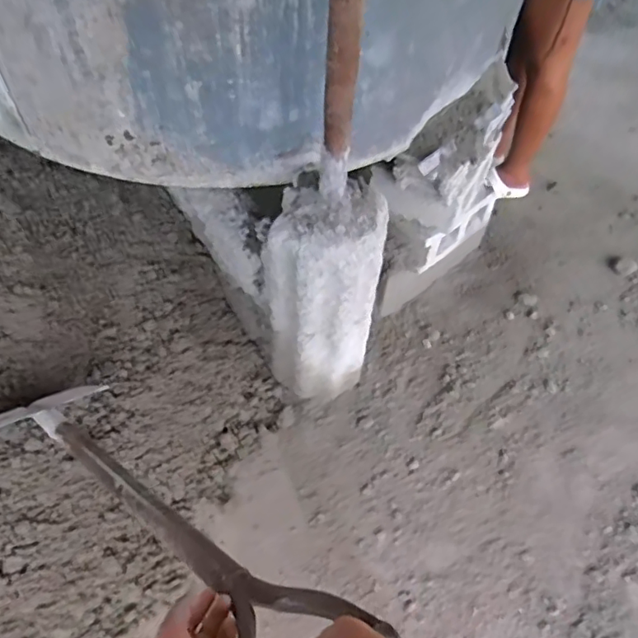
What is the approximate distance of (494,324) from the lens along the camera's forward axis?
152.9 cm

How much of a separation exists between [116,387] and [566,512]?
1.060 meters

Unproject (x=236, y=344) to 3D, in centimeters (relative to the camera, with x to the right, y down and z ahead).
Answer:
(-19.8, 6.1, 133.8)

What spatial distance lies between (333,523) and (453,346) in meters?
0.564

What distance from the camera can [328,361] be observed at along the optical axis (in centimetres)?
117.7

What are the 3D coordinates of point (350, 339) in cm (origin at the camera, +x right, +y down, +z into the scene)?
(6.6, 4.2, 115.7)

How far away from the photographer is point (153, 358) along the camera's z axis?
123.2cm

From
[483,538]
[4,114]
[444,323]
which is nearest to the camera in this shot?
[4,114]

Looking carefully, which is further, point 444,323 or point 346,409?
point 444,323

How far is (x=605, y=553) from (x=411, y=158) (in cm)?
93.6

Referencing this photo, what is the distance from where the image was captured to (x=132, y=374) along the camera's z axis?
1204mm

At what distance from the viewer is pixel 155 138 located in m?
0.923

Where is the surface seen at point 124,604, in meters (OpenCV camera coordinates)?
(-0.384, 0.563, 1.093)

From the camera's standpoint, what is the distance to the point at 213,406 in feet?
4.228

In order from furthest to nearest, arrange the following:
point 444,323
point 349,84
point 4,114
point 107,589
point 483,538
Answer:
1. point 444,323
2. point 483,538
3. point 107,589
4. point 4,114
5. point 349,84

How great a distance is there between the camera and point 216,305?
1323mm

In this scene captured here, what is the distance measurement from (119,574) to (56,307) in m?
0.561

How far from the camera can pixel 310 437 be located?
1.301 m

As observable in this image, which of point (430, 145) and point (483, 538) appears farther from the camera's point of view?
point (483, 538)

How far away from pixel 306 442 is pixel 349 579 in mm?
307

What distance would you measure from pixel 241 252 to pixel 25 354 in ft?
1.643

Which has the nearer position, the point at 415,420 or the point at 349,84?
the point at 349,84

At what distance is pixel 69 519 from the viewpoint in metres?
1.075
